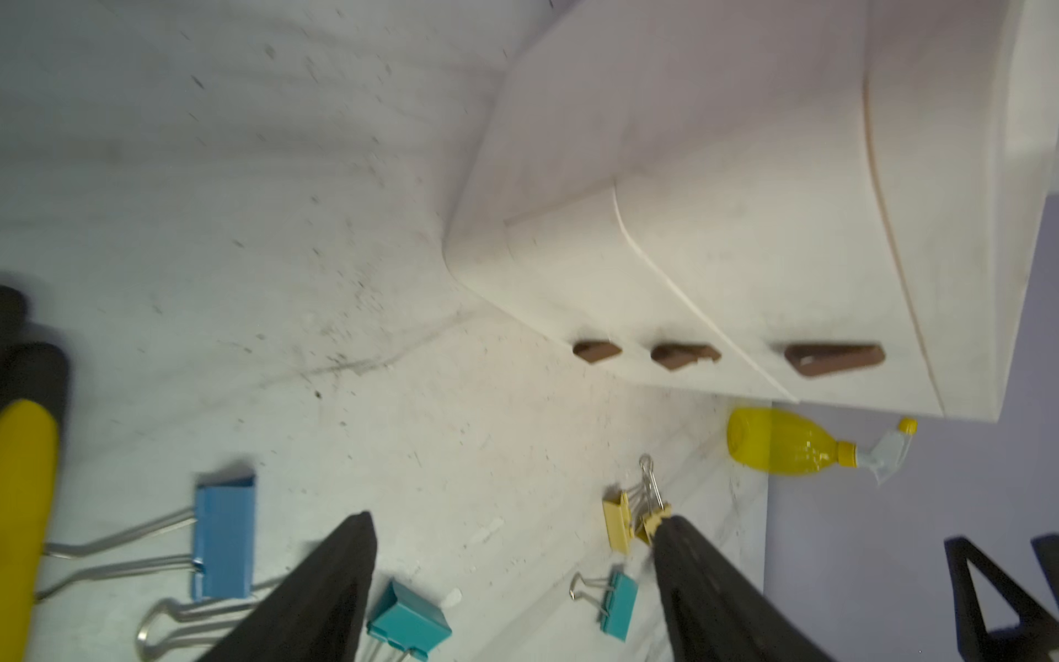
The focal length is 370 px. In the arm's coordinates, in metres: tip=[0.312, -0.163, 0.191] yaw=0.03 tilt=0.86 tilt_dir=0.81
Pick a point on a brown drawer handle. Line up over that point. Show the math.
Brown drawer handle: pixel (670, 354)
Where the gripper would land: (341, 436)
Offset right in the image: about 0.174 m
Offset up in the image: about 0.047 m
Image right, in the arm's axes = (cos(yaw), sin(yaw)) = (cos(0.03), sin(0.03)) = (1.000, 0.030)
Image up, in the arm's axes = (-sin(yaw), cos(yaw)) = (-0.030, 1.000)
Move = offset right * image right + offset up * image up = 0.174 * (1.000, 0.030) + 0.047 * (-0.030, 1.000) = (0.173, 0.052) m
Target = tip + move = (0.312, -0.163) + (0.173, 0.052) = (0.485, -0.111) m
Length of the move = sqrt(0.173^2 + 0.052^2) = 0.181 m
Lined up already (within 0.02 m)? 0.181 >= 0.02, so no
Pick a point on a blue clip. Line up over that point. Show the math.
Blue clip: pixel (619, 601)
Where the gripper would land: (341, 436)
Offset right in the image: about 0.264 m
Offset up in the image: about -0.181 m
Image right, in the arm's axes = (cos(yaw), sin(yaw)) = (cos(0.03), sin(0.03)) = (1.000, 0.030)
Image up, in the arm's axes = (-sin(yaw), cos(yaw)) = (-0.030, 1.000)
Move = offset right * image right + offset up * image up = 0.264 * (1.000, 0.030) + (-0.181) * (-0.030, 1.000) = (0.269, -0.173) m
Target = tip + move = (0.312, -0.163) + (0.269, -0.173) = (0.581, -0.336) m
Length of the move = sqrt(0.269^2 + (-0.173)^2) = 0.320 m
Lined up already (within 0.02 m)? 0.320 >= 0.02, so no
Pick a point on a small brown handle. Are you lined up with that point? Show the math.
Small brown handle: pixel (818, 359)
Where the gripper would land: (341, 436)
Offset right in the image: about 0.175 m
Offset up in the image: about 0.043 m
Image right, in the arm's axes = (cos(yaw), sin(yaw)) = (cos(0.03), sin(0.03)) = (1.000, 0.030)
Image up, in the arm's axes = (-sin(yaw), cos(yaw)) = (-0.030, 1.000)
Move = offset right * image right + offset up * image up = 0.175 * (1.000, 0.030) + 0.043 * (-0.030, 1.000) = (0.174, 0.048) m
Target = tip + move = (0.312, -0.163) + (0.174, 0.048) = (0.486, -0.115) m
Length of the move = sqrt(0.174^2 + 0.048^2) = 0.180 m
Lined up (within 0.02 m)? 0.180 >= 0.02, so no
